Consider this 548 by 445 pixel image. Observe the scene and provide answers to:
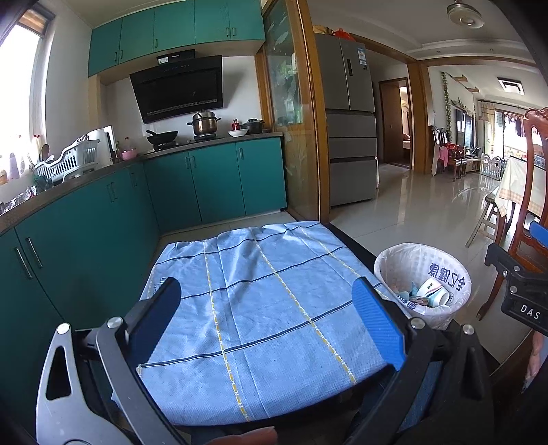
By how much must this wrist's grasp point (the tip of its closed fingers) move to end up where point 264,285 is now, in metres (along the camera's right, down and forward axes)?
(-0.002, 0.105, 0.305)

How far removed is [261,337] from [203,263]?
286mm

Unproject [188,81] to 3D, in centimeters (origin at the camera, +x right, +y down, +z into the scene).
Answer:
(-73.4, -132.7, 160.3)

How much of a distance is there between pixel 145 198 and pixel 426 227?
2429 millimetres

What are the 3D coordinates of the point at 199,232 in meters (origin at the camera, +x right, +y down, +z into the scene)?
(-0.589, 0.112, 1.827)

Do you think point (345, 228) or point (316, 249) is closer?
point (316, 249)

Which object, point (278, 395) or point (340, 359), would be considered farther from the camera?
point (340, 359)

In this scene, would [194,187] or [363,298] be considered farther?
[194,187]

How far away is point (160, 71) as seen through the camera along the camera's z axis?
4.580ft

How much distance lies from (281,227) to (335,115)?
1554 millimetres

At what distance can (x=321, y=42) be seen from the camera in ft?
4.558

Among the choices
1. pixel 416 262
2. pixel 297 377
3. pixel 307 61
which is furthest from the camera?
pixel 307 61

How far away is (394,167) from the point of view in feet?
12.410

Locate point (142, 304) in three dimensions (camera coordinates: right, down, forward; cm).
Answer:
(-5.6, 3.9, 7.9)

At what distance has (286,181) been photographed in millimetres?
1988

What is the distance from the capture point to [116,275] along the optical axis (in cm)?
82.0

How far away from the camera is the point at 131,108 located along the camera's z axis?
5.557 ft

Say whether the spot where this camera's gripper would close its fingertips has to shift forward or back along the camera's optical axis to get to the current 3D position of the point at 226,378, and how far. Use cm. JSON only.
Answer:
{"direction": "forward", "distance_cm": 10.8}

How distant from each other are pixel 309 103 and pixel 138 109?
5.817 ft

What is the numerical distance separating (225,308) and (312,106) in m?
1.308

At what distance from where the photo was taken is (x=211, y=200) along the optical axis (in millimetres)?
1845

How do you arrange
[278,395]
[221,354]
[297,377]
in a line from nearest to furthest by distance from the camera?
[278,395], [297,377], [221,354]

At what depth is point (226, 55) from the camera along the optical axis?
1.762 metres

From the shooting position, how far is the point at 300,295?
392 mm

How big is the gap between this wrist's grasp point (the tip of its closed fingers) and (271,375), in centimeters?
21.7

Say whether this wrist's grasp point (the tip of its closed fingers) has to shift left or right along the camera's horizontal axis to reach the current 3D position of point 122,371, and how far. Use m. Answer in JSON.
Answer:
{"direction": "left", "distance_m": 0.045}

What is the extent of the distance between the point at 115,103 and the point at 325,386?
2.688 meters
